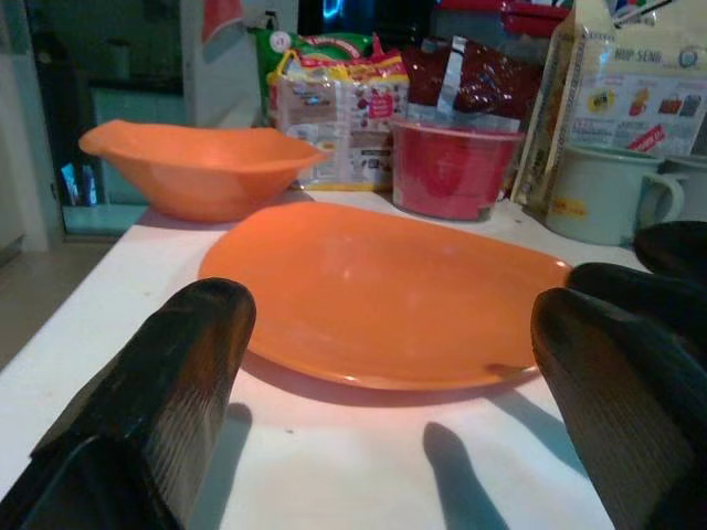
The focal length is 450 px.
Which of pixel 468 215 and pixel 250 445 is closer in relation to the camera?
pixel 250 445

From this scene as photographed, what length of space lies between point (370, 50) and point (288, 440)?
51.9 cm

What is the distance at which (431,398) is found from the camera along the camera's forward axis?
184mm

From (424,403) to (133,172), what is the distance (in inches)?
9.79

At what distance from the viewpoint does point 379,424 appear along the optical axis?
168 mm

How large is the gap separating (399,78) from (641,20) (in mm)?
259

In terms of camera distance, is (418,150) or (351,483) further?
(418,150)

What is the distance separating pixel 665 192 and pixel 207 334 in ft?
1.392

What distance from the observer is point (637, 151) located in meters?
0.435

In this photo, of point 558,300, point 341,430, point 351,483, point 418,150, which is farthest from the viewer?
point 418,150

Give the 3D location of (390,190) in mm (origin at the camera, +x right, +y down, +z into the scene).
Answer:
(41, -84, 518)

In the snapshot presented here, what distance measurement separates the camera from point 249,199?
331 mm

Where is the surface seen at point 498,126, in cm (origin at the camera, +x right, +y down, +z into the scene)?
(16.1, -15.3, 49.6)

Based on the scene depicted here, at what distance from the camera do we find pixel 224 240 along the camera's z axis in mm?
288

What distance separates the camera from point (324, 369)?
165mm

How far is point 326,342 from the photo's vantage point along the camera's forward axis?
0.199 m

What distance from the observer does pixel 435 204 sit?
1.410 feet

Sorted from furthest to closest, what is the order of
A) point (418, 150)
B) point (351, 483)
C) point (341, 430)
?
point (418, 150)
point (341, 430)
point (351, 483)

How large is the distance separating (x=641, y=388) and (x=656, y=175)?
1.306 ft

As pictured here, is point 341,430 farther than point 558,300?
Yes

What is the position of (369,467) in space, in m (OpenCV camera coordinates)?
(0.005, 0.069, 0.149)

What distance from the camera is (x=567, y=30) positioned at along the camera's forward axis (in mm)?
443

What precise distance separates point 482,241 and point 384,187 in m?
0.195
